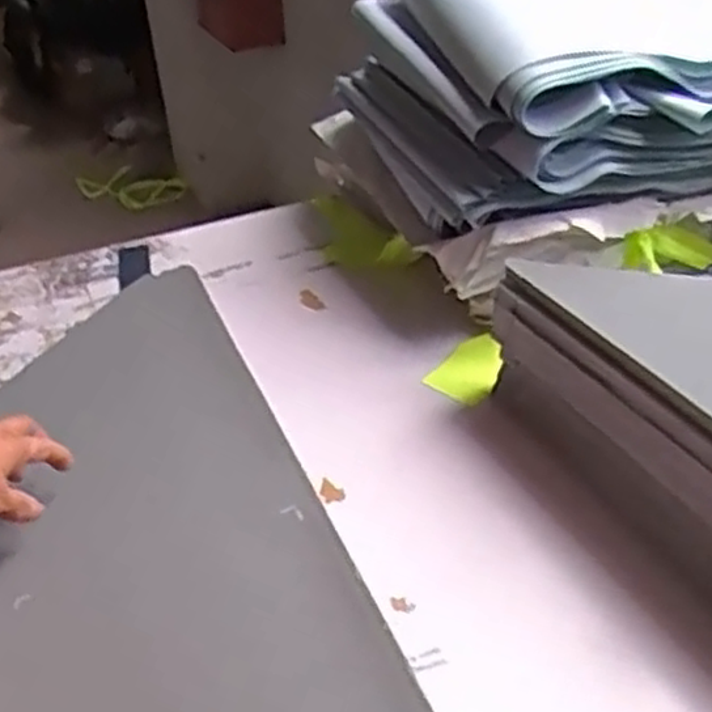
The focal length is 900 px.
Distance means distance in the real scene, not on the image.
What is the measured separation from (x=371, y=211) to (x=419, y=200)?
0.213 meters

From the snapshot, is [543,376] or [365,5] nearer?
[543,376]

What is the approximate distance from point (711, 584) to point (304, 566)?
29.1cm

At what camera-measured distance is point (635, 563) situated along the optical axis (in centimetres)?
69.3

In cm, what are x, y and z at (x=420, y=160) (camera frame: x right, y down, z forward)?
(6.6, -19.9, 90.8)

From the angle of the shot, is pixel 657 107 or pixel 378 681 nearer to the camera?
pixel 378 681

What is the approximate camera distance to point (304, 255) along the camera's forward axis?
109.4 cm

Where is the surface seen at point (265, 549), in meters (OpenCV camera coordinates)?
(-0.067, 0.144, 0.674)

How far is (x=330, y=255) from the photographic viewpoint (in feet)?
3.551

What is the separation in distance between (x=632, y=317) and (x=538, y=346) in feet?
0.323

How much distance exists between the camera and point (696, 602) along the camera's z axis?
25.39 inches

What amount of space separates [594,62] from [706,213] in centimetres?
25.3

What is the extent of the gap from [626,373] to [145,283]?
1.878 feet

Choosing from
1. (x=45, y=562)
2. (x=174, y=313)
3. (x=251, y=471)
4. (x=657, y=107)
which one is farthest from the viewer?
(x=174, y=313)

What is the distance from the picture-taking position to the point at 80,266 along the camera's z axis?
1073mm

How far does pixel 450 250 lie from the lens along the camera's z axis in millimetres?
870

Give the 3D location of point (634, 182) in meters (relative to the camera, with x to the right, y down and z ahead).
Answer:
(0.281, -0.175, 0.896)

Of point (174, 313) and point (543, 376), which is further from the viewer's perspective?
point (174, 313)

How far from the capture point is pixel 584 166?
33.90 inches

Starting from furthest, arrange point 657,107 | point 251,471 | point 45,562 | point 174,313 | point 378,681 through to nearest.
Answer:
point 174,313
point 657,107
point 251,471
point 45,562
point 378,681

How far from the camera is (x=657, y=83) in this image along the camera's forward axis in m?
0.835

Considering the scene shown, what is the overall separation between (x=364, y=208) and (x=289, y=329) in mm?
226

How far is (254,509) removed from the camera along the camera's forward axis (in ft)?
2.293
